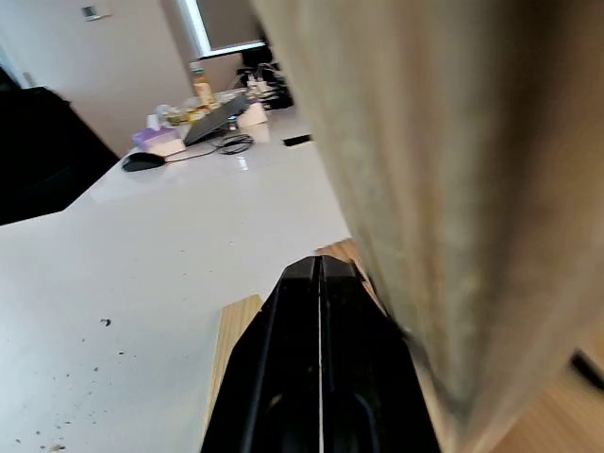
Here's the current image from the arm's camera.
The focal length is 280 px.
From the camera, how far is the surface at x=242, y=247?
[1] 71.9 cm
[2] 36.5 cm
[2]
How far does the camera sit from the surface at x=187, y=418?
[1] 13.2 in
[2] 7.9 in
[2]
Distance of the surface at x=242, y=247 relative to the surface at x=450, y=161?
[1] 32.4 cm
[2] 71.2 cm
[1]
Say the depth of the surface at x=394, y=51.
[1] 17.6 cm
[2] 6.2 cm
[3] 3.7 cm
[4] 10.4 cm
[2]
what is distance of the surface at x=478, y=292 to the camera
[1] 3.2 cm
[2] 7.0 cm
[2]
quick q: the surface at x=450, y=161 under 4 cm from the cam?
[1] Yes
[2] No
[2]
